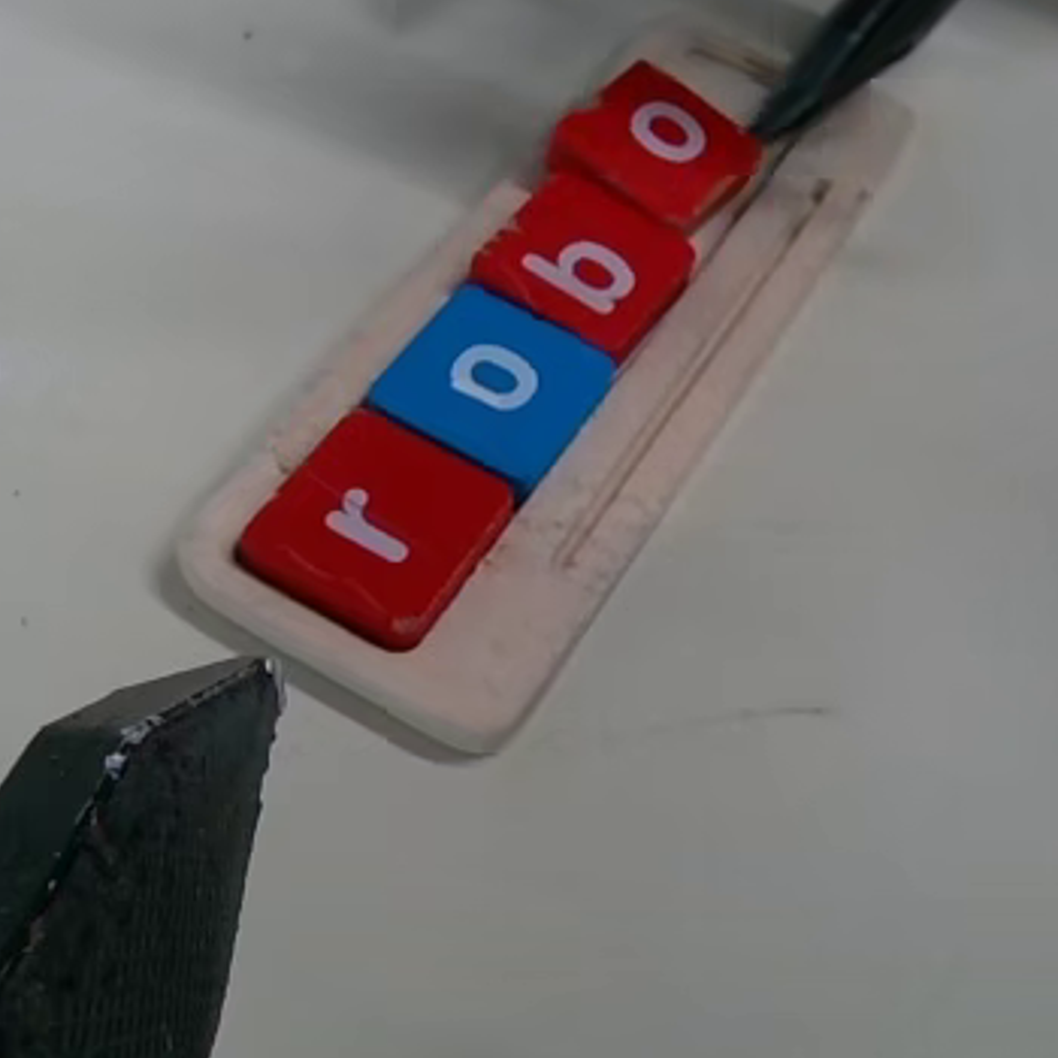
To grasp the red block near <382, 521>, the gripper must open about 31 mm.
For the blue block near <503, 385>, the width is 30 mm.
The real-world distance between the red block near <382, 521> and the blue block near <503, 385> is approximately 32 mm.
